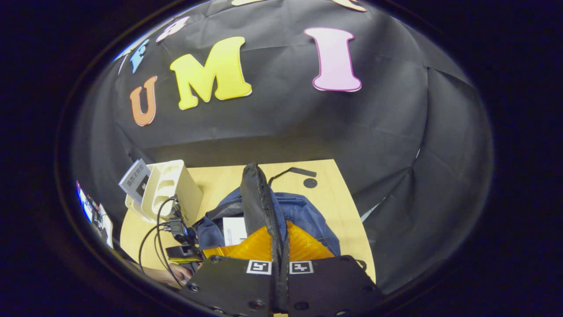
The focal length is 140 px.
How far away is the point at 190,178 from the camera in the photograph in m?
0.495

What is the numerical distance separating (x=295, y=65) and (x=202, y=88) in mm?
369

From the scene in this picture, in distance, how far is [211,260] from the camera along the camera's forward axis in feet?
0.205

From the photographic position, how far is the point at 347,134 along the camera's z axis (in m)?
0.543

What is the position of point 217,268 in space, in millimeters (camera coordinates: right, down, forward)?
(-34, 60, 57)

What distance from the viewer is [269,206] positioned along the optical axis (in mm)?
132

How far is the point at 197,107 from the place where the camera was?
49.4 centimetres

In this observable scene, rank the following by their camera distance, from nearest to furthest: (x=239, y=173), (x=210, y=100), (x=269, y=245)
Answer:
(x=269, y=245) → (x=210, y=100) → (x=239, y=173)

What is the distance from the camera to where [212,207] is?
0.527 meters

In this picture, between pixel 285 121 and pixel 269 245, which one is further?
pixel 285 121

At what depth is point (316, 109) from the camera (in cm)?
48.5

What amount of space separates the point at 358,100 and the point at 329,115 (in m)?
0.140

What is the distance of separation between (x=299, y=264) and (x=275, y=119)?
1.787ft

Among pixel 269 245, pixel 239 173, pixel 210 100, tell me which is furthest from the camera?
pixel 239 173

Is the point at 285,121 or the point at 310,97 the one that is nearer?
the point at 310,97

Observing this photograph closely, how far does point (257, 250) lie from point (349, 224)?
43.1cm

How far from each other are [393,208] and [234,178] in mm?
858

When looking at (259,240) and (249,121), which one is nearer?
(259,240)

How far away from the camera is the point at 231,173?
2.253 ft

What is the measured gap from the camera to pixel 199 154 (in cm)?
66.8

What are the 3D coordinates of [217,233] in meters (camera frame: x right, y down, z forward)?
(-0.199, 0.222, 0.394)

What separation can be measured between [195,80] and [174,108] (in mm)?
204

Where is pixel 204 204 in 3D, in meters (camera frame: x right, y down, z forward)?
(-0.315, 0.153, 0.543)
